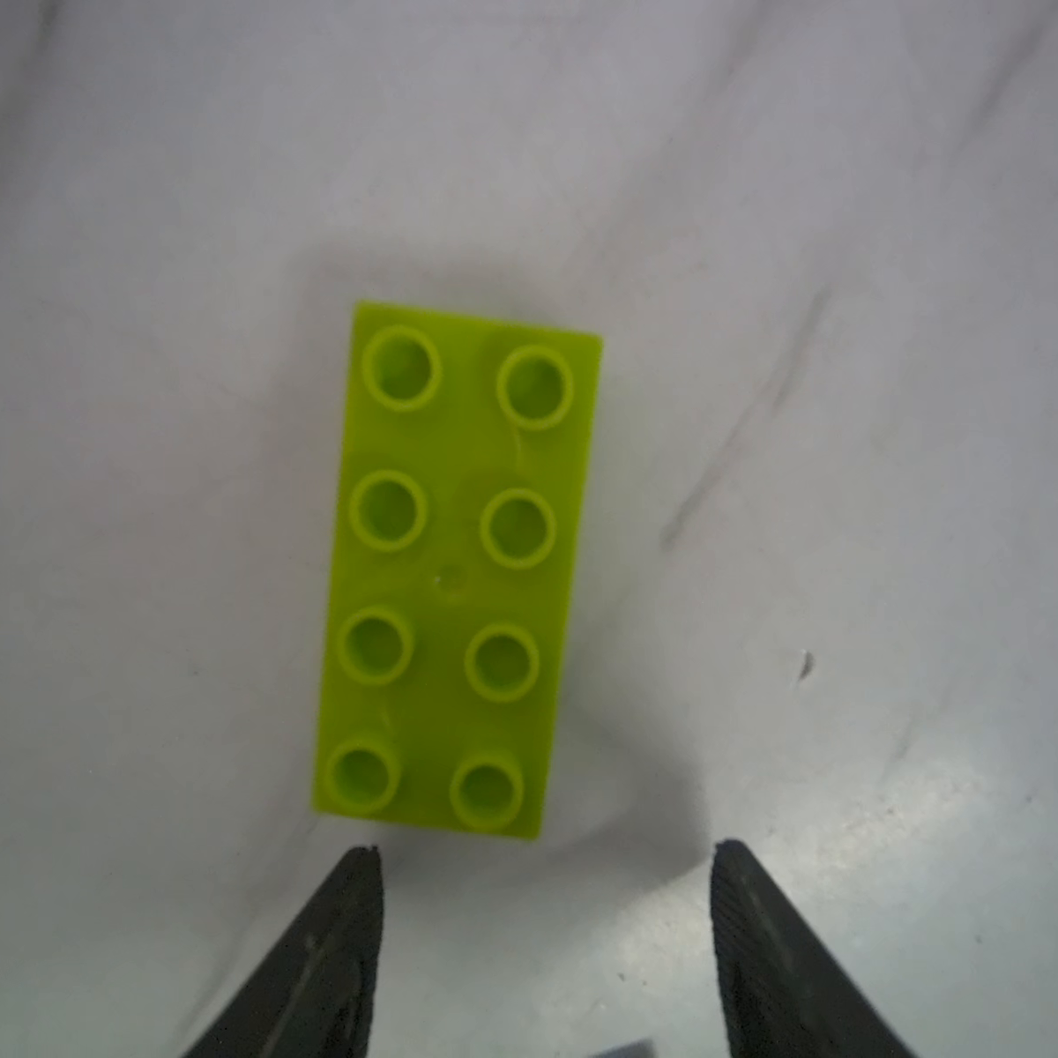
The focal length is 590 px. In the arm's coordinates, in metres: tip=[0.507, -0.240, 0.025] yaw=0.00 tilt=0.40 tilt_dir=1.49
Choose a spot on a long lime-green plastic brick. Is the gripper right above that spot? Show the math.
Long lime-green plastic brick: at (454, 569)
Going straight down, the gripper lands at: (533, 860)
Offset right in the picture ≈ -0.010 m
Offset up in the picture ≈ 0.048 m
Picture right, in the arm's axes = (cos(yaw), sin(yaw)) = (cos(0.00), sin(0.00)) = (1.000, 0.000)
Picture up, in the arm's axes = (-sin(yaw), cos(yaw)) = (0.000, 1.000)
Move = offset right × picture right + offset up × picture up = -0.010 × (1.000, 0.000) + 0.048 × (0.000, 1.000) = (-0.010, 0.048) m
New position = tip + move = (0.507, -0.240) + (-0.010, 0.048) = (0.497, -0.192) m
Distance to move = √((-0.010)² + 0.048²) = 0.049 m
Lined up (within 0.02 m)? 0.049 ≥ 0.02, so no
